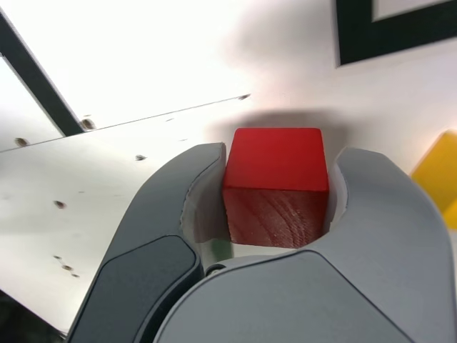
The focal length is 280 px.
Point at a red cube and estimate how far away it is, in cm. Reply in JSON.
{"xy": [275, 191], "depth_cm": 10.6}
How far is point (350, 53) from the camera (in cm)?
14.1
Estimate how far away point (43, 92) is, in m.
0.18
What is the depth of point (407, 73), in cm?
14.3
